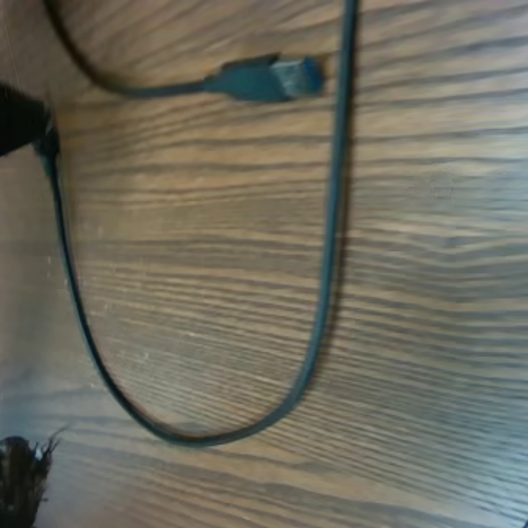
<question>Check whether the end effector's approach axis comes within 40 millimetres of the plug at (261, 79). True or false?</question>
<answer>false</answer>
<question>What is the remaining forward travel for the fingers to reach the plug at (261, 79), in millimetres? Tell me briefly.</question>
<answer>116 millimetres in the pointing direction.</answer>
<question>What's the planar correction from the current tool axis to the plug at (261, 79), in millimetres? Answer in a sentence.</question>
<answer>It's 14 millimetres left and 62 millimetres up.</answer>
